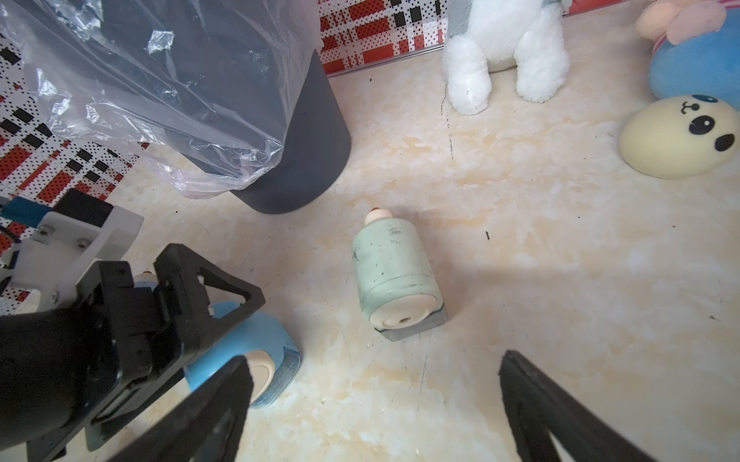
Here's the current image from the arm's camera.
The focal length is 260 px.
the surface at (341, 336) camera range (meters) ... 0.254
3D distance between the surface at (251, 200) and the surface at (114, 290) (meters) ... 0.230
dist the surface at (341, 336) to the surface at (284, 424) (meters) ... 0.083
the surface at (114, 290) vs the surface at (95, 160) farther ... surface at (95, 160)
